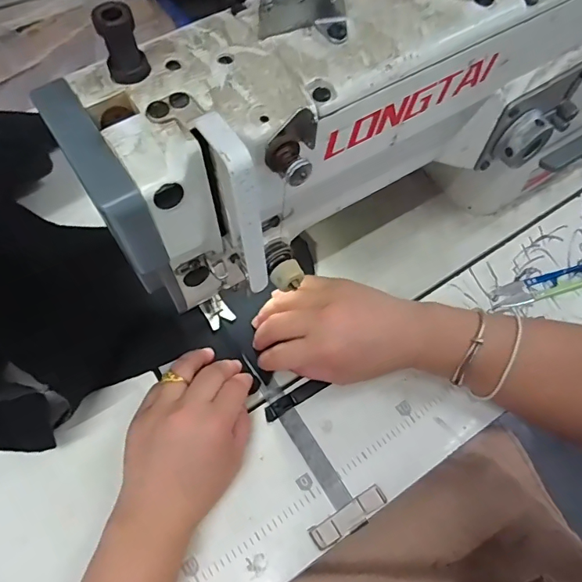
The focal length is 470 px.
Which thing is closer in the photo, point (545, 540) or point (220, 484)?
point (220, 484)

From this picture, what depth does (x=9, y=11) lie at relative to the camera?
118.8cm

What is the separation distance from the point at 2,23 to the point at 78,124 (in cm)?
129.7

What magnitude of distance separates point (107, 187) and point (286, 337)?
0.616 feet

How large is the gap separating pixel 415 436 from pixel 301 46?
0.288m

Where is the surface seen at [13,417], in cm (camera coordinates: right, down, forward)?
(-19.8, 9.1, 33.1)

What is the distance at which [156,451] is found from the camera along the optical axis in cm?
30.1

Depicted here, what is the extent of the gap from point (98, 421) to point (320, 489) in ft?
0.615

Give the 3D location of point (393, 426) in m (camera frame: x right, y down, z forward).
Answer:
(0.083, 0.110, 0.371)

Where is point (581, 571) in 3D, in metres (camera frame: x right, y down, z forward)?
(0.265, 0.256, 0.411)

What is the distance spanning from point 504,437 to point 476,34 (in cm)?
43.8

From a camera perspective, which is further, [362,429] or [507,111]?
[362,429]

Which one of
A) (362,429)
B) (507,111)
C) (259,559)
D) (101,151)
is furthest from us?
(362,429)

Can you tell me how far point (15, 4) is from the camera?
119.3 cm

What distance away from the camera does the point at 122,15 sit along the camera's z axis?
19.4cm

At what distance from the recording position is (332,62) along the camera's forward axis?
21.9 cm

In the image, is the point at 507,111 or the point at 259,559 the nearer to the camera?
the point at 507,111

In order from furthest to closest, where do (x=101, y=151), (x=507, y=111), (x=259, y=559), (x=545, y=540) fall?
(x=545, y=540) → (x=259, y=559) → (x=507, y=111) → (x=101, y=151)

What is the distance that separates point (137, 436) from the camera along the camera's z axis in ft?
1.024

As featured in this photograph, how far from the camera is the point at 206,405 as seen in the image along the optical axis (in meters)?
0.309

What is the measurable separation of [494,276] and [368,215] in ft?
0.429

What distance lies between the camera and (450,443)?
36.3 cm

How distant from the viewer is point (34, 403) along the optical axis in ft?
1.056
